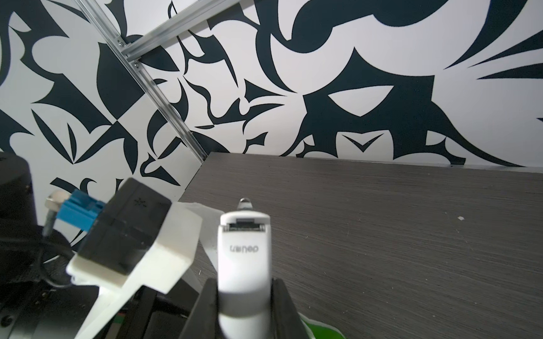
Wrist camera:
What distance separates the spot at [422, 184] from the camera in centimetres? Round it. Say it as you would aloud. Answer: forty-six centimetres
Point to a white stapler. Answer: [243, 250]
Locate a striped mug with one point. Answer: not in the image
